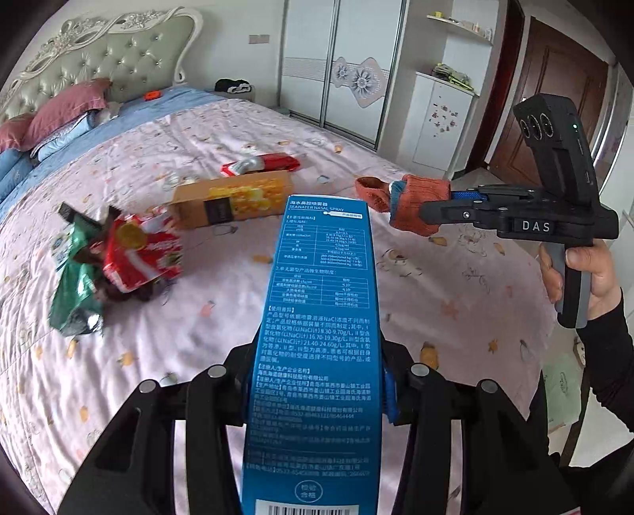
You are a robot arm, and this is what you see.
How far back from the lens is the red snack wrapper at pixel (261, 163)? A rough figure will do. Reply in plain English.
The distance from the camera to the red snack wrapper at pixel (261, 163) comes out to 29 centimeters.
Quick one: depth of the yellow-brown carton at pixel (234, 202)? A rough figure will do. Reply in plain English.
The distance from the camera to the yellow-brown carton at pixel (234, 202) is 23 centimeters.
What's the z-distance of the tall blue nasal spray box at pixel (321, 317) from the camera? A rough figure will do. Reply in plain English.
In camera coordinates, the tall blue nasal spray box at pixel (321, 317) has a depth of 9 centimeters.
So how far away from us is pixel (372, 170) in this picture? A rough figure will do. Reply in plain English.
Along the camera's viewing axis, pixel (372, 170) is 36 centimeters out.
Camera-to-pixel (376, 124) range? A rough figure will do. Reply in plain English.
The distance between the lens and pixel (376, 124) is 138 centimeters.
